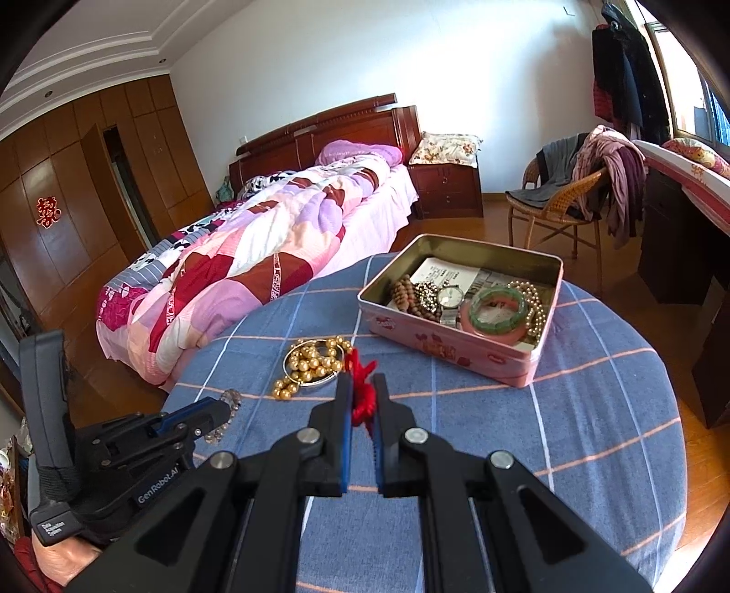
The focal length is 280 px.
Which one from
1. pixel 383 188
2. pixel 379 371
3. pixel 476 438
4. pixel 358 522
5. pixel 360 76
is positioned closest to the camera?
pixel 358 522

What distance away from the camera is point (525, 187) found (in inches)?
45.21

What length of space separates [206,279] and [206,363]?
0.598m

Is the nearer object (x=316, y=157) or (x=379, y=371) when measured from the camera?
(x=379, y=371)

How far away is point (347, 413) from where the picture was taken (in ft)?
0.294

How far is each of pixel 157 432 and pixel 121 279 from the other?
63.67 inches

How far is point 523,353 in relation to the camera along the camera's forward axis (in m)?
0.187

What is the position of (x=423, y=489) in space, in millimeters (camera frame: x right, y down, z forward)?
(18, 47, 62)

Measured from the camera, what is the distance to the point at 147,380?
75.7cm

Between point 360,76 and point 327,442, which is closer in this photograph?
point 327,442

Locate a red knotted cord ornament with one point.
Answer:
(360,386)

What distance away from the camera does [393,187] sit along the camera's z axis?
1604 millimetres

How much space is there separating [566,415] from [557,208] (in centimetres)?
99.0

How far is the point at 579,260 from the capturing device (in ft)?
3.905

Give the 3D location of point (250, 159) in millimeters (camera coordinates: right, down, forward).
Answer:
(-1101, -1584, 2463)

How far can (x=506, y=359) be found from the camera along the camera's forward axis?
202 millimetres

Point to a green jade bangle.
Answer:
(499, 310)

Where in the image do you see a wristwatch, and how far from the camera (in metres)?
(451, 297), 0.312 metres

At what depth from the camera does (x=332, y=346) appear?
0.308 m

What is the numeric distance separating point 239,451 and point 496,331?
10.96 inches
